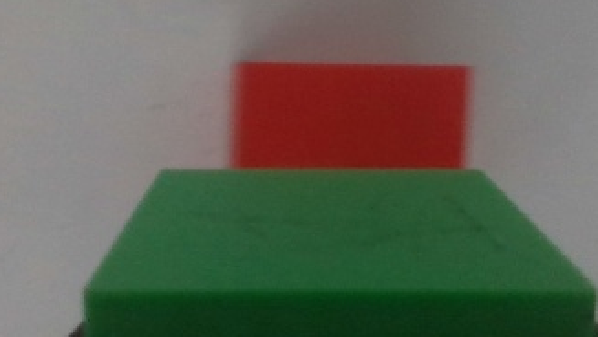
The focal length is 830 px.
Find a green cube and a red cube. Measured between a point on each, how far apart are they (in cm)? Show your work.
Green cube: at (339, 314), depth: about 9.0 cm
Red cube: at (326, 114), depth: about 20.5 cm
Offset in the image plane: about 2.6 cm
Depth offset = 20.5 - 9.0 = 11.5 cm
Total distance = sqrt(offset in the image plane^2 + depth offset^2) = sqrt(2.6^2 + 11.5^2) = 11.8 cm
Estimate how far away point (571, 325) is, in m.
0.09
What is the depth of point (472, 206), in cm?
12.8
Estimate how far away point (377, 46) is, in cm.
21.7
